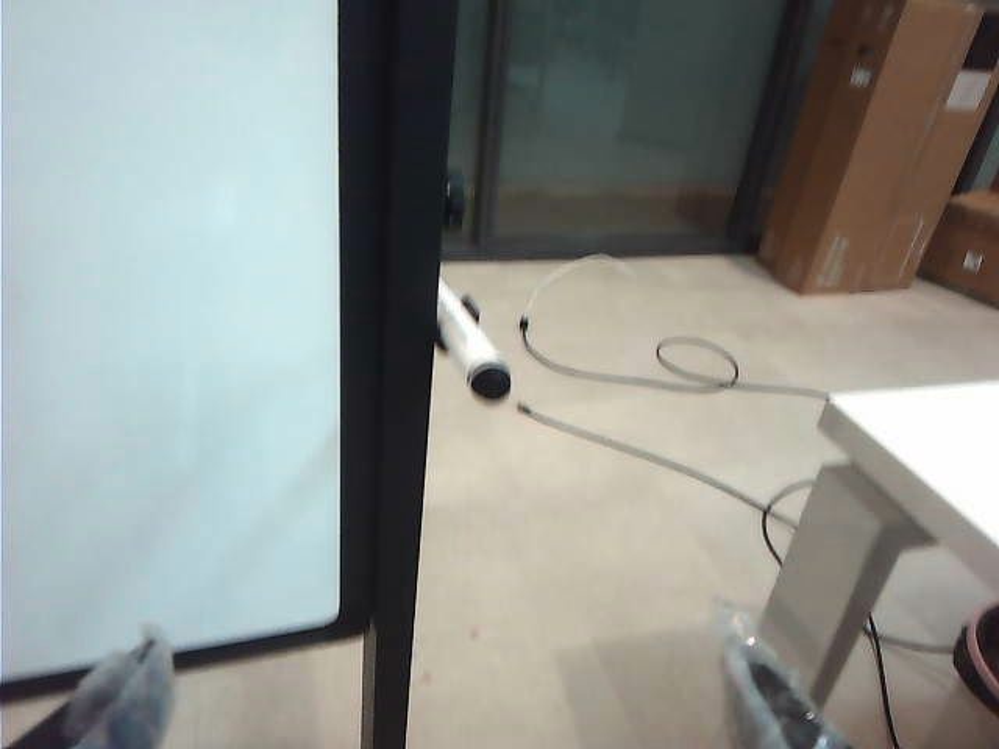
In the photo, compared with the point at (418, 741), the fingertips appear higher.
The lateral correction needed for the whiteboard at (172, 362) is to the left.
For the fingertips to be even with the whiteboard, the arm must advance 6.6 in.
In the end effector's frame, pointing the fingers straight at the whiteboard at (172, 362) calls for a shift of 4.8 in to the left and 2.2 in down.
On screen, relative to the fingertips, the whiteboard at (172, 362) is higher.
